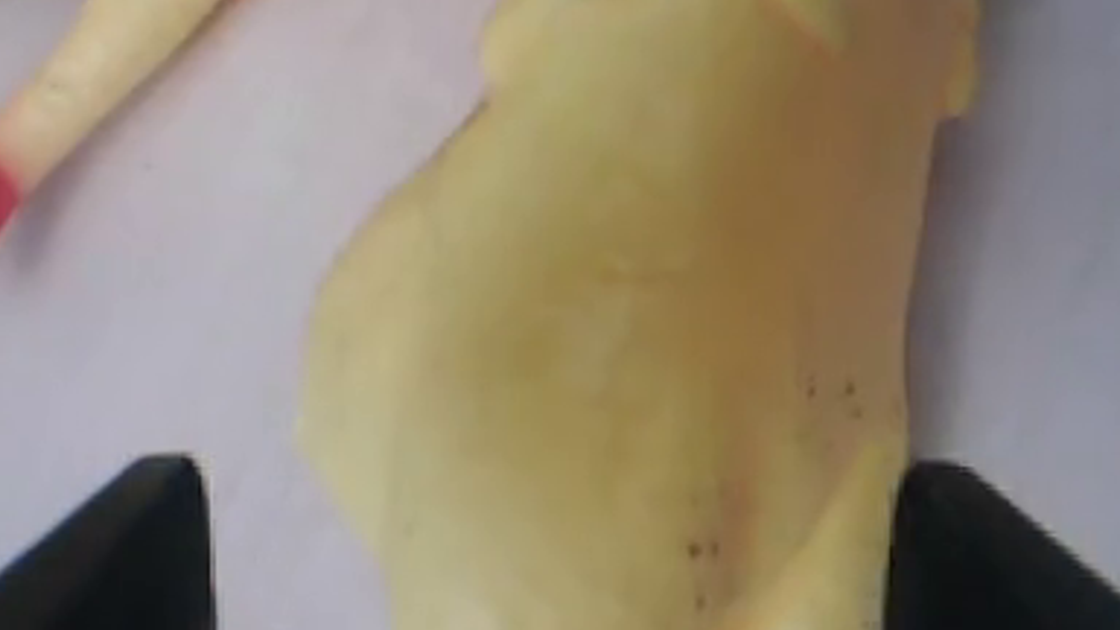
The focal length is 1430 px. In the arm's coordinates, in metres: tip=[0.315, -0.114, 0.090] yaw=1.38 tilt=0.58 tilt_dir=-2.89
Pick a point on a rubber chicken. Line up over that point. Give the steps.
Rubber chicken: at (605, 415)
Going straight down, the gripper lands at: (621, 534)
Error right in the image ≈ -0.002 m
Error up in the image ≈ 0.011 m
Image right, in the arm's axes = (cos(yaw), sin(yaw)) = (cos(1.38), sin(1.38)) = (0.190, 0.982)
Image up, in the arm's axes = (-sin(yaw), cos(yaw)) = (-0.982, 0.190)
Move = error right × image right + error up × image up = -0.002 × (0.190, 0.982) + 0.011 × (-0.982, 0.190) = (-0.011, 0.000) m
Target = tip + move = (0.315, -0.114) + (-0.011, 0.000) = (0.304, -0.114) m
Distance to move = √((-0.011)² + 0.000²) = 0.011 m
Lined up to begin with (within 0.02 m)? 0.011 < 0.02, so yes
